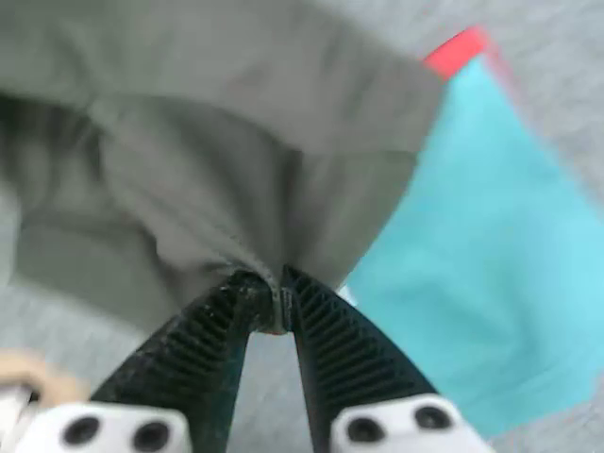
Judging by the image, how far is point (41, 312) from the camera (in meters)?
0.252

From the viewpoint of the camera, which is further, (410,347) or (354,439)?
(410,347)

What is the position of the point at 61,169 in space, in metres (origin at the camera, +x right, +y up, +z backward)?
(-0.122, 0.027, -0.223)

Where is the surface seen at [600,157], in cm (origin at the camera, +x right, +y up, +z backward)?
(21.0, 4.4, -29.7)

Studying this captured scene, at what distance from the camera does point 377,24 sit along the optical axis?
0.817 ft

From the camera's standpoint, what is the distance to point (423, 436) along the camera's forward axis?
0.072m

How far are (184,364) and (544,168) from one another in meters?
0.228

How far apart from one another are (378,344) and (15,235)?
22.1cm

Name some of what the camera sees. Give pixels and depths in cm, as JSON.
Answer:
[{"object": "red garment", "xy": [458, 50], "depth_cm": 24.3}, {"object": "folded teal shirt", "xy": [471, 246], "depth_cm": 23.3}]

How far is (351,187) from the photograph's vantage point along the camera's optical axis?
218mm

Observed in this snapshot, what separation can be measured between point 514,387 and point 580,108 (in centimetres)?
18.8

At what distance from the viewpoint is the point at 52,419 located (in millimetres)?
72

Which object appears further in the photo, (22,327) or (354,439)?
(22,327)

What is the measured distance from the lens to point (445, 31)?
0.843 ft

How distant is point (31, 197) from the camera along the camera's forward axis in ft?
0.735

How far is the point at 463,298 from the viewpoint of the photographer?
228 mm

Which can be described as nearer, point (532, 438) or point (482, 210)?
point (482, 210)

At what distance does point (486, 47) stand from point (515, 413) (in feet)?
0.691
